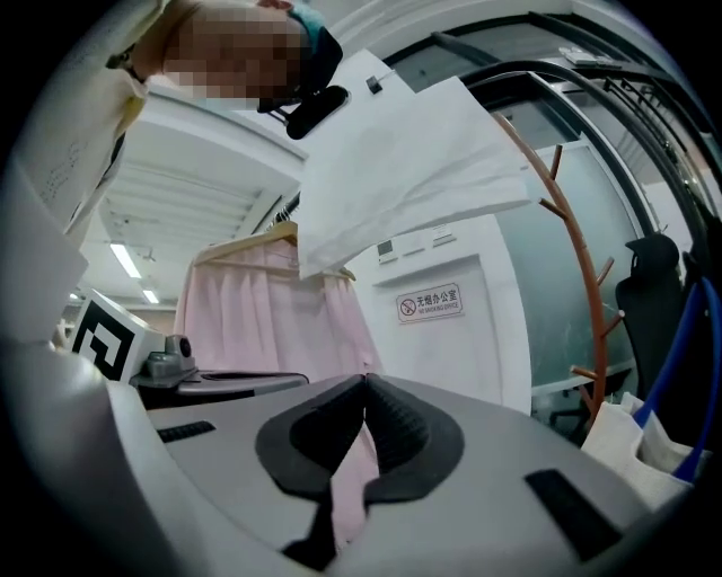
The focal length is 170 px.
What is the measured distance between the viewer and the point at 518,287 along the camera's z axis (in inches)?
16.30

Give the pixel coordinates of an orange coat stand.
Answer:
(587,282)

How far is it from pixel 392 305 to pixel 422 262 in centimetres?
21.7

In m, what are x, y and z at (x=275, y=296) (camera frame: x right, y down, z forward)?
(-0.205, 0.011, 0.359)

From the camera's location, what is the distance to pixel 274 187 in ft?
3.932

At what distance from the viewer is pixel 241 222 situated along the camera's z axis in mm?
1829

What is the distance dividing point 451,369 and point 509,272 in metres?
0.374

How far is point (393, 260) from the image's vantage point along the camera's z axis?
65.9 cm

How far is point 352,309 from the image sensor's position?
0.539 m

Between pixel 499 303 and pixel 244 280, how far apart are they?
26.74 inches

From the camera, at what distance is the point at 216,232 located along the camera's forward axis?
184.1 cm

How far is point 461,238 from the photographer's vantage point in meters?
0.510

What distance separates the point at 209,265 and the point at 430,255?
62.1 cm

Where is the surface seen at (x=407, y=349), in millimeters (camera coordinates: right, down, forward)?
(162, 227, 642)

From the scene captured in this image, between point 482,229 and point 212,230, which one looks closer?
point 482,229

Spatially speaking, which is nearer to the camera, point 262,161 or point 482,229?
point 482,229

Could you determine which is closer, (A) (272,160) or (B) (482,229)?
(B) (482,229)

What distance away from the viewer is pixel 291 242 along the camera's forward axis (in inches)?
17.48
